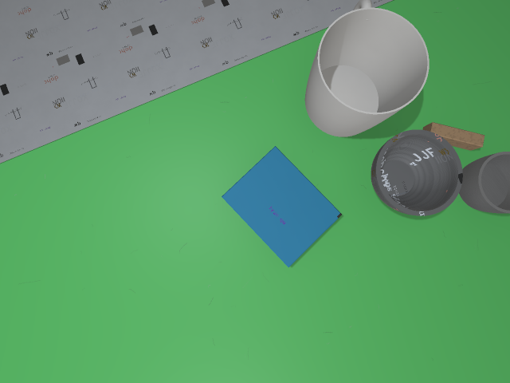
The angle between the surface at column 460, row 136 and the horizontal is 2 degrees.
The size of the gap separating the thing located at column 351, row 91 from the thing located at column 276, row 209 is 5.2 centimetres.
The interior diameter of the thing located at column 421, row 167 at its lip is 7.6 centimetres.
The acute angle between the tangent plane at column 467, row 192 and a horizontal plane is 84 degrees.
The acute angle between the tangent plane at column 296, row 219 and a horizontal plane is 0 degrees.
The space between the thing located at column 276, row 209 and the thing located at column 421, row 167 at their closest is 4.0 centimetres.
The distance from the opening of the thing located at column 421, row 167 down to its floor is 4.2 centimetres.
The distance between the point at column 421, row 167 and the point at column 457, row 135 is 5.0 centimetres.
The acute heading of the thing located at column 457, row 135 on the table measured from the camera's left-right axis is 14 degrees.
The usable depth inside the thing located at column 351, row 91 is 8.0 centimetres.
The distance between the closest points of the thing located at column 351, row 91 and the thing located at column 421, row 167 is 1.8 centimetres.
